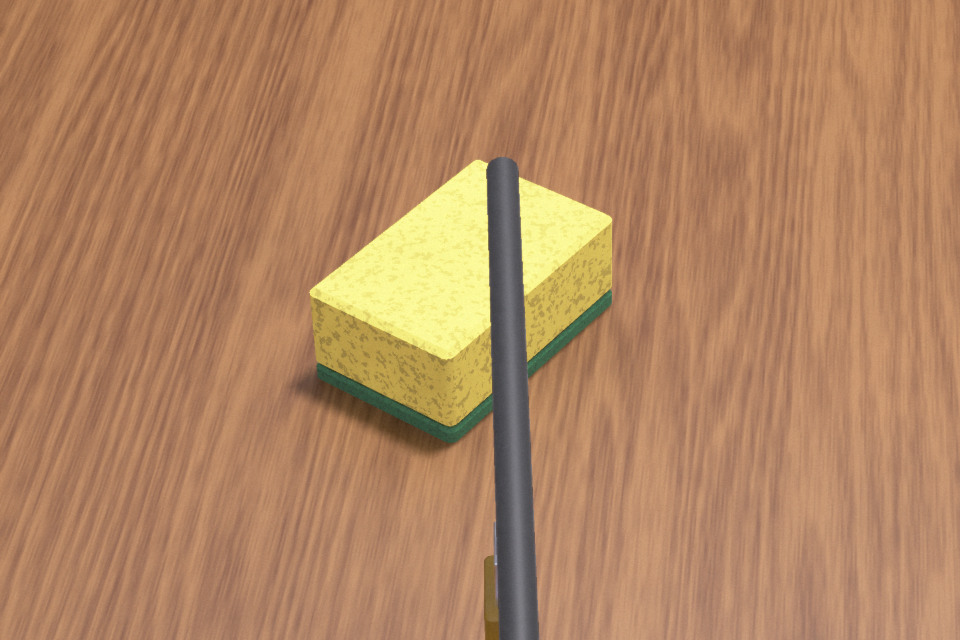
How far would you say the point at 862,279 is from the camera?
855mm

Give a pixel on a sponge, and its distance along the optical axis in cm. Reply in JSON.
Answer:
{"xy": [436, 302], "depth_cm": 79.4}

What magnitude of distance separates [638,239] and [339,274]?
119mm

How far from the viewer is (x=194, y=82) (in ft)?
3.138

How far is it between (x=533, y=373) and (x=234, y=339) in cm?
9.9

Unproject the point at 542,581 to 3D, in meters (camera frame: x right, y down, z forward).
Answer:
(0.018, 0.076, 0.752)

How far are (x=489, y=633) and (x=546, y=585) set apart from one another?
0.242 m

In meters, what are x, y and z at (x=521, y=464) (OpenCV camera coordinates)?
(0.008, 0.028, 0.502)

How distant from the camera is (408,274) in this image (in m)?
0.805

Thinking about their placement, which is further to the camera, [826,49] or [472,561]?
[826,49]

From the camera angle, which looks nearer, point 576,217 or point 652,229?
point 576,217

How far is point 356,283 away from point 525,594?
337 millimetres

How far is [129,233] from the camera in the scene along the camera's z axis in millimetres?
887

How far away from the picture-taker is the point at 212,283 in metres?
0.864

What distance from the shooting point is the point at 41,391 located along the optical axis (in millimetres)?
825

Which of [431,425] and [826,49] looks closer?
[431,425]

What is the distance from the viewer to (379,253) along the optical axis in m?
0.814

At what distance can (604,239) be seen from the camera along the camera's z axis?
32.54 inches
